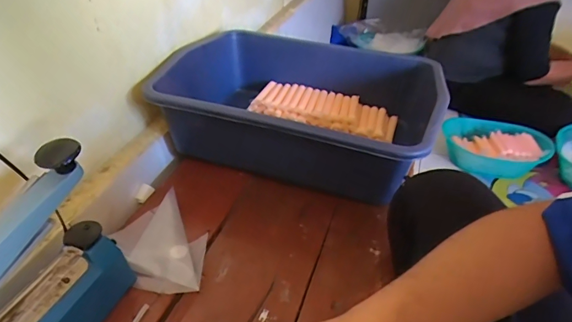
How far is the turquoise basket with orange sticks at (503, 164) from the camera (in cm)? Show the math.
Edges: (442, 133), (555, 152)
Real size: about 36.0 cm
Size in pixels = sqrt((555 - 442)^2 + (152 - 133)^2) = 115 px
Focal length: about 410 px
Depth = focal length * real size / size in pixels = 410 * 36.0 / 115 = 128.3 cm
